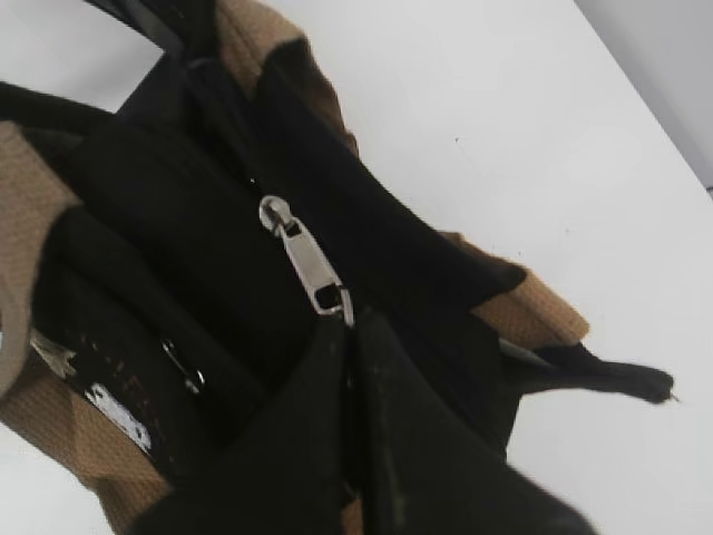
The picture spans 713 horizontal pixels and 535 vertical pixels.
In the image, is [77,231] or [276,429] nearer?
[276,429]

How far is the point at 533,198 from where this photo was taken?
0.363 metres

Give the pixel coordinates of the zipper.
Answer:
(311, 261)

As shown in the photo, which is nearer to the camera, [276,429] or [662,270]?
[276,429]

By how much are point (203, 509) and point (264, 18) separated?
0.145 meters

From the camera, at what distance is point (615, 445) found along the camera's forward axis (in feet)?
1.162

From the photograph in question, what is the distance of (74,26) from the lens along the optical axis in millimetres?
322

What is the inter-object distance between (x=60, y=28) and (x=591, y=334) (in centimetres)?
37.6

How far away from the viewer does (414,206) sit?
0.346 metres

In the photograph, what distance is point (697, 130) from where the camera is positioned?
39.0 centimetres

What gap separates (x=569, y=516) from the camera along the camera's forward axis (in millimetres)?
56

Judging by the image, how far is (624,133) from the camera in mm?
383

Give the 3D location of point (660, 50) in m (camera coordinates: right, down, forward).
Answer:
(0.209, -0.136, 0.382)

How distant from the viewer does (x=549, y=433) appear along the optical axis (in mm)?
347

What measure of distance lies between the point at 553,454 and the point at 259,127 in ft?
0.955

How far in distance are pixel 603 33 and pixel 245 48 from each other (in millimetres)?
328

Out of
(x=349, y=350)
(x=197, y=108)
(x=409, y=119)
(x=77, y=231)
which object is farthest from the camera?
(x=409, y=119)

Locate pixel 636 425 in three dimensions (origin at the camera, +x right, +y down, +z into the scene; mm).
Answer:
(180, 115, 358)
